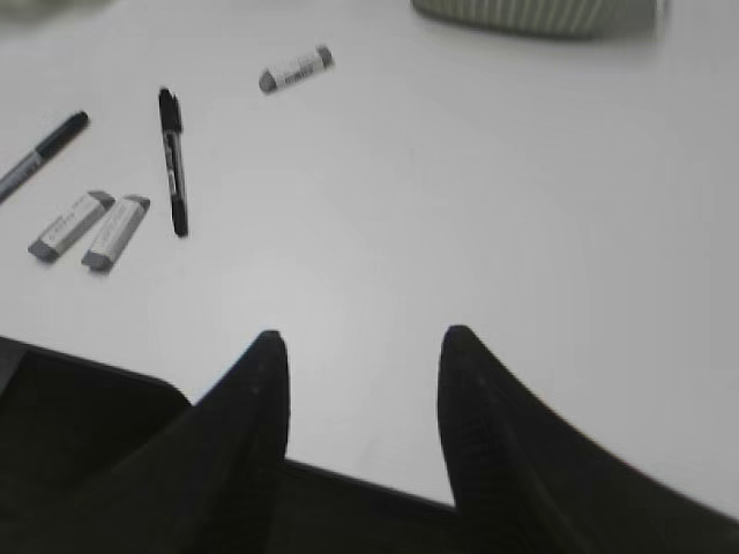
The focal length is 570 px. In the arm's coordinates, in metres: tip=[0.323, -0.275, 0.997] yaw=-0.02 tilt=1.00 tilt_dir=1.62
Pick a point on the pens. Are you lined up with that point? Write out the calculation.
Pens: pixel (173, 176)
Going straight down, the gripper lands at: (399, 520)
Offset right in the image ≈ -0.154 m
Offset up in the image ≈ 0.228 m
Image right, in the arm's axes = (cos(yaw), sin(yaw)) = (cos(-0.02), sin(-0.02)) = (1.000, -0.020)
Image up, in the arm's axes = (-sin(yaw), cos(yaw)) = (0.020, 1.000)
Move = offset right × image right + offset up × image up = -0.154 × (1.000, -0.020) + 0.228 × (0.020, 1.000) = (-0.149, 0.231) m
New position = tip + move = (0.323, -0.275) + (-0.149, 0.231) = (0.174, -0.044) m
Length of the move = √((-0.149)² + 0.231²) = 0.275 m
Lined up (within 0.02 m)? 0.275 ≥ 0.02, so no
